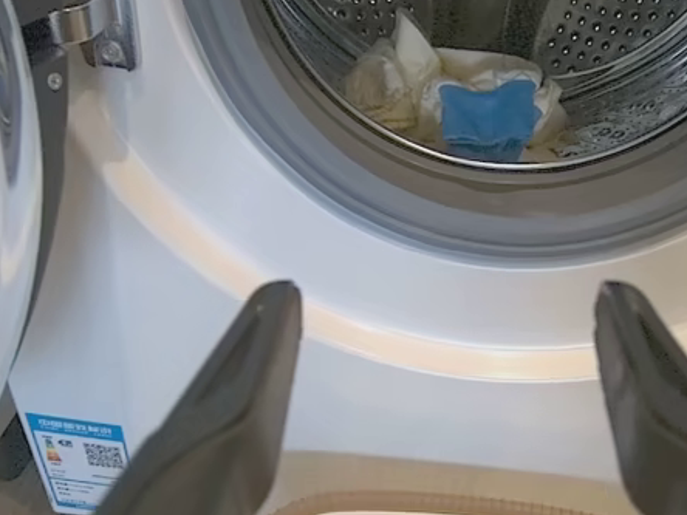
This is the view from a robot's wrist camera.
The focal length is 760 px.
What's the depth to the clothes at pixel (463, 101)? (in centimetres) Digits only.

51.1

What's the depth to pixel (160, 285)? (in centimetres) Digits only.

44.6

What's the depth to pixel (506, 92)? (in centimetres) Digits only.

50.9

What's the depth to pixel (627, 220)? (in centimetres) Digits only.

38.3

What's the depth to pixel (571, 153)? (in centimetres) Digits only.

44.1

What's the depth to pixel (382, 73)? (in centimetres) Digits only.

55.6

